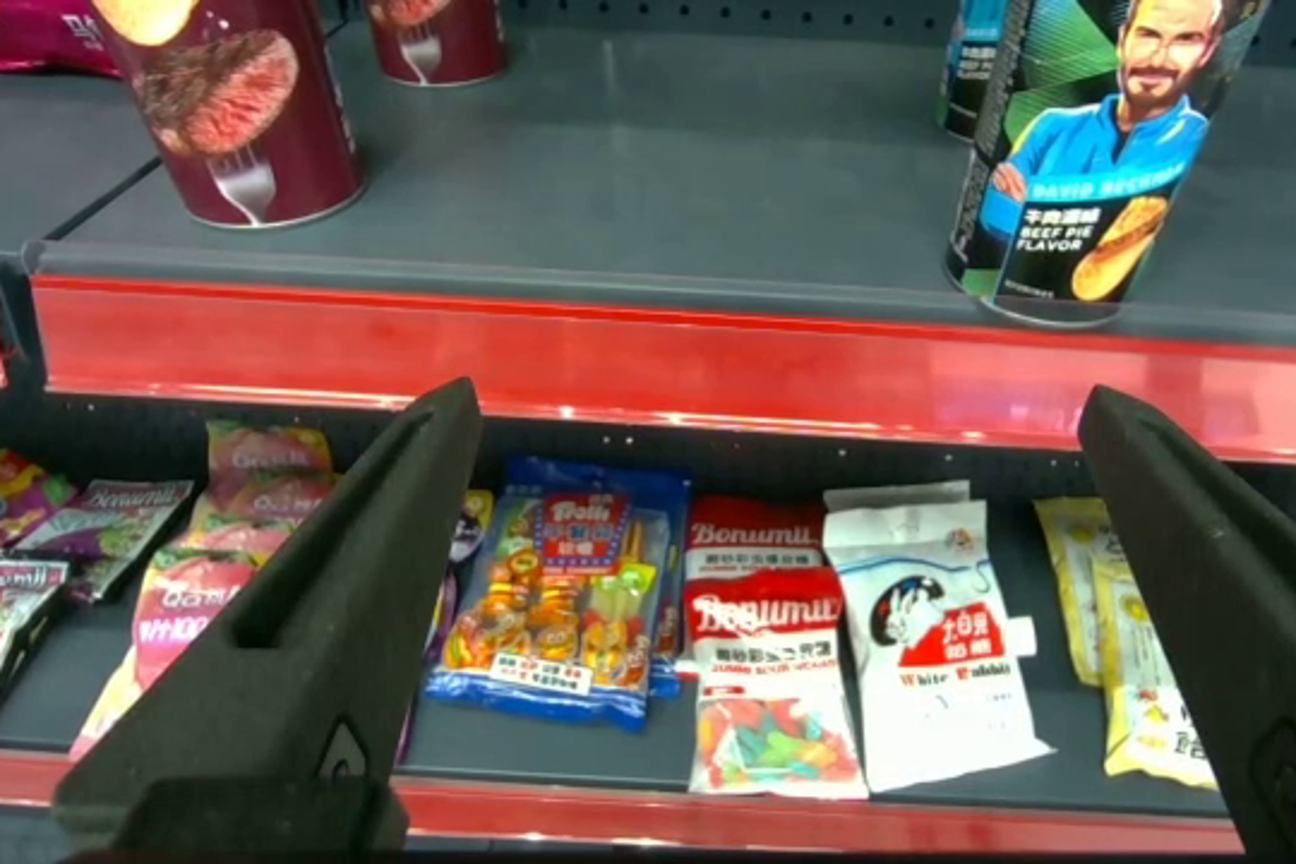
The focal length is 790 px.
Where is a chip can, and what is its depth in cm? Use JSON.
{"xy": [1114, 70], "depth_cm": 20.9}
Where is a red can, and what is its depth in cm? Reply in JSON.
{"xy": [224, 58], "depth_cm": 25.8}
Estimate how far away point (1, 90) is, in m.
0.380
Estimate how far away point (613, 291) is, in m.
0.260
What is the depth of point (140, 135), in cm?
34.8
